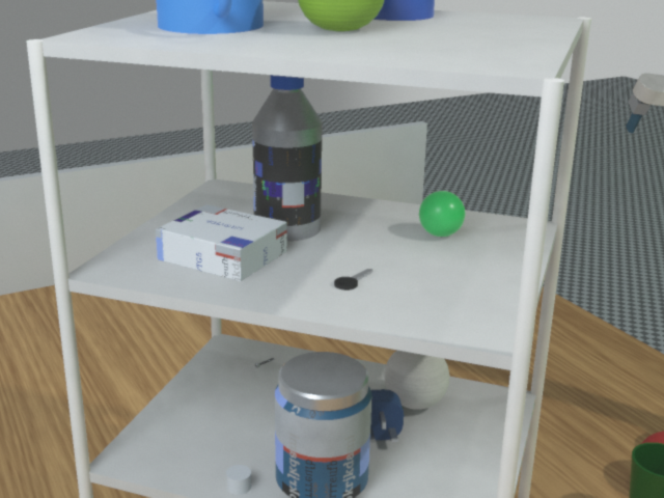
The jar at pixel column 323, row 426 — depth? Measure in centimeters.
Approximately 72 cm
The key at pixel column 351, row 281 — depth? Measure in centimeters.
Approximately 72 cm
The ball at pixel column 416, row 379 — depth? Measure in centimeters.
Approximately 87 cm
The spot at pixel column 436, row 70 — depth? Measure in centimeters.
Approximately 56 cm
